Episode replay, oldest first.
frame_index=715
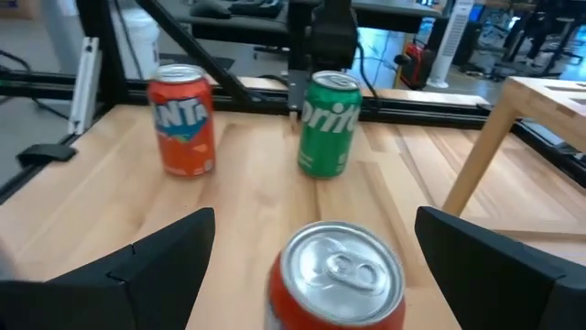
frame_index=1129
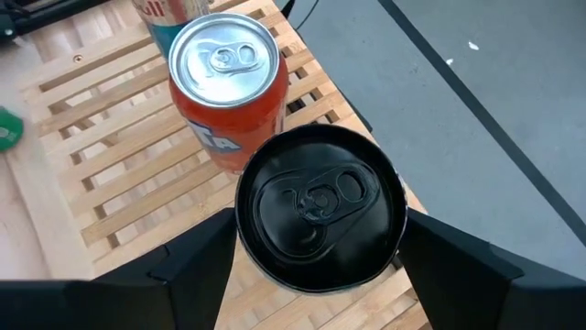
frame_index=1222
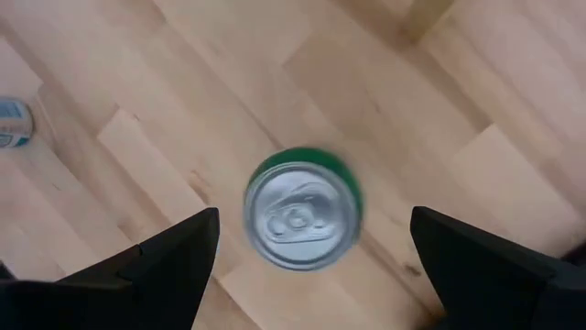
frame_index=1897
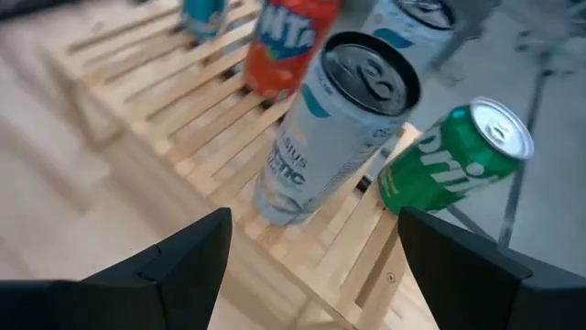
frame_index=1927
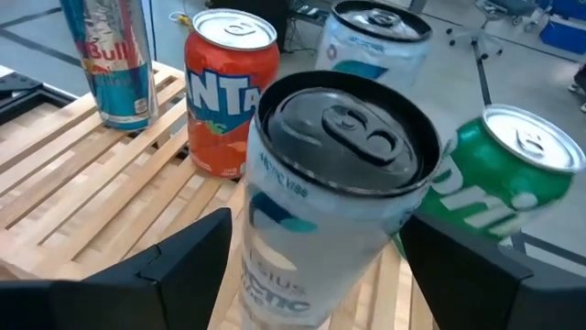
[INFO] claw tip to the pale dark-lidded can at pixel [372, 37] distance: 0.091 m
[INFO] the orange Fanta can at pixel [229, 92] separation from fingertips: 0.120 m
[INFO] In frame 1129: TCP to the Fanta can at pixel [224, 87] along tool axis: 0.053 m
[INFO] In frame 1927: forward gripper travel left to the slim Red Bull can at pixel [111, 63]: 0.147 m
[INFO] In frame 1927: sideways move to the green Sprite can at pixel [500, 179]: Right by 0.101 m
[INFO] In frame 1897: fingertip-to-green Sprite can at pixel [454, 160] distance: 0.161 m
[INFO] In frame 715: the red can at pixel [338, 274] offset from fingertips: Right by 0.010 m, then down by 0.031 m, then forward by 0.007 m
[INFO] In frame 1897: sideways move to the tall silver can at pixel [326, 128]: Right by 0.008 m
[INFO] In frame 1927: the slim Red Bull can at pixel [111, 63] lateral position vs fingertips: Left by 0.150 m
